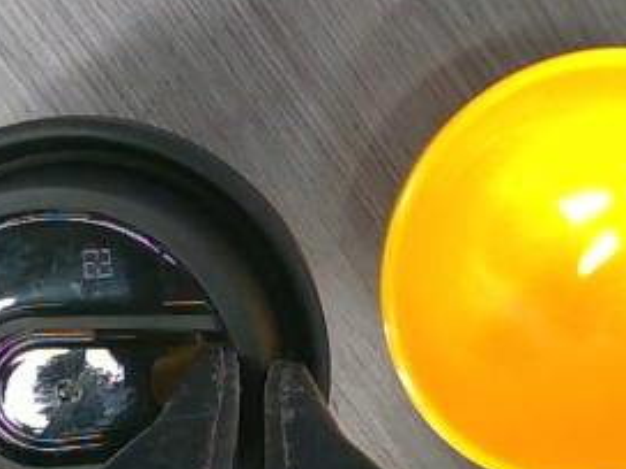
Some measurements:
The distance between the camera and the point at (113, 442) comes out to 15cm.
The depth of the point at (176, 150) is 15cm.
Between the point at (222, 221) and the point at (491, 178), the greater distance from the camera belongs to the point at (491, 178).
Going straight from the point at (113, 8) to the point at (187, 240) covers 14cm.
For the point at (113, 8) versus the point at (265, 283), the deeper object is the point at (113, 8).
